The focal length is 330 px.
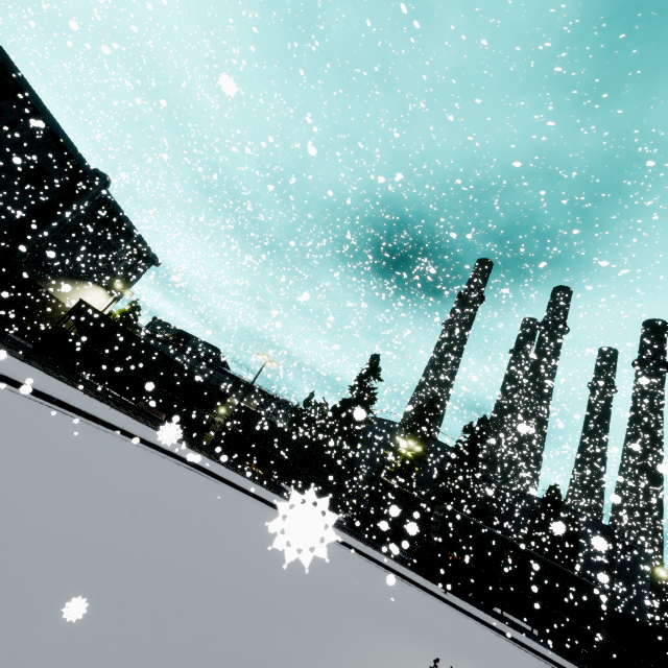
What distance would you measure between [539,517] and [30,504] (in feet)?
152

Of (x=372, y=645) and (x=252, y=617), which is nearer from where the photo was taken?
(x=252, y=617)

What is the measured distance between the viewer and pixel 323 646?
433 cm

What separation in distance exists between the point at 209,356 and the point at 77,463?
38.6m

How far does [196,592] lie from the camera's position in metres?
3.83

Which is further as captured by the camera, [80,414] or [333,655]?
[80,414]

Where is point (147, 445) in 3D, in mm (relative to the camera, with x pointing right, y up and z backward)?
(-6798, -4056, -12188)

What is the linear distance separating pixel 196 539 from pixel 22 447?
311cm

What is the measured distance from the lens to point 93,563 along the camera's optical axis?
10.6 feet

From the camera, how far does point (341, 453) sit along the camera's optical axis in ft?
125

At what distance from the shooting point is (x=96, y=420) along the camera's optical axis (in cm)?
1085

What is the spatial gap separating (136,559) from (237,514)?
21.6ft

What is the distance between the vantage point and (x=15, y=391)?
28.9 ft

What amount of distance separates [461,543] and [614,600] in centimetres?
2659

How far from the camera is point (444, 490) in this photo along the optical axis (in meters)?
35.7

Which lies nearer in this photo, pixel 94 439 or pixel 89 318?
pixel 94 439

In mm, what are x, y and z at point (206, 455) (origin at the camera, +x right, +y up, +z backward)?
(-7949, -7560, -20766)

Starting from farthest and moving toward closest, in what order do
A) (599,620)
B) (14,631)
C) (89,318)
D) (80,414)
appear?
(599,620) > (89,318) > (80,414) > (14,631)

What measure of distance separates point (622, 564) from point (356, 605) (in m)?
47.6

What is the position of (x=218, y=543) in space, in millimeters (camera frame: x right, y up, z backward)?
(-2099, -3808, -6078)

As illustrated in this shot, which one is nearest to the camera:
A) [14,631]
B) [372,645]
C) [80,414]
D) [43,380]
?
[14,631]

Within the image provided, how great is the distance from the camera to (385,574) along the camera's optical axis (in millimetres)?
15484

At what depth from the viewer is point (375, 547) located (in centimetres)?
2292
